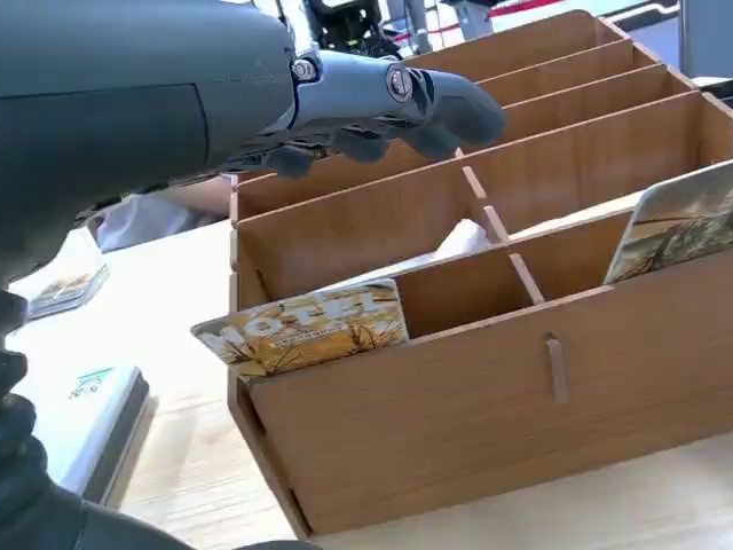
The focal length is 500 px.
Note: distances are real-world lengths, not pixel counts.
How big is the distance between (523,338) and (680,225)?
0.152 feet

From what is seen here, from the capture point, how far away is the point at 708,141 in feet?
0.572

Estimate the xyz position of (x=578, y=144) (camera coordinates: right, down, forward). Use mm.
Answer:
(78, -48, 180)

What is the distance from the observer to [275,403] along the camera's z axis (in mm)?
138

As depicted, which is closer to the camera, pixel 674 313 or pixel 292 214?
pixel 674 313

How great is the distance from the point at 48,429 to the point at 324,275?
159 millimetres

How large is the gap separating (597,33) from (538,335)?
0.170 metres

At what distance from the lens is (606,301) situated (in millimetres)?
129

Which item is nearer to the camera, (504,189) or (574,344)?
(574,344)

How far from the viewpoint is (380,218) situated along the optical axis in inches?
7.49

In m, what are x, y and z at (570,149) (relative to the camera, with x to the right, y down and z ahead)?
(0.075, -0.046, 0.181)

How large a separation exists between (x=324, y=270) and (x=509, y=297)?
7.7cm

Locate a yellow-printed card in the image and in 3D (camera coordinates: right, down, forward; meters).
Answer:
(301, 330), at (-0.016, 0.014, 0.122)

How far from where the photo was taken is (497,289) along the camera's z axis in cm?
15.1

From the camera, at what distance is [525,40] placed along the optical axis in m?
0.238

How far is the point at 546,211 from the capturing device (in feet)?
0.623

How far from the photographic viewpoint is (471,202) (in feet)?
0.598
